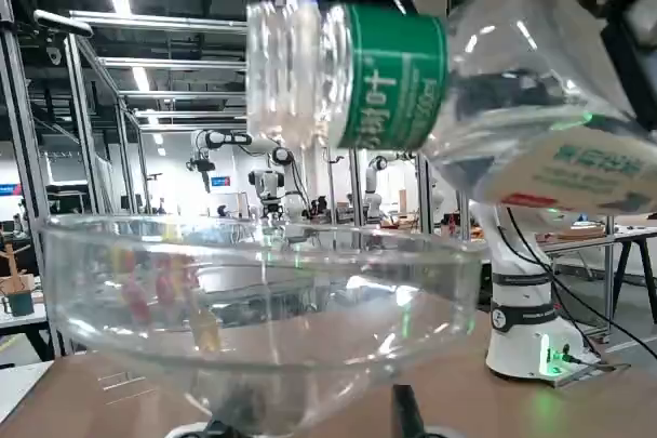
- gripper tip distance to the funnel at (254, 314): 73 mm.
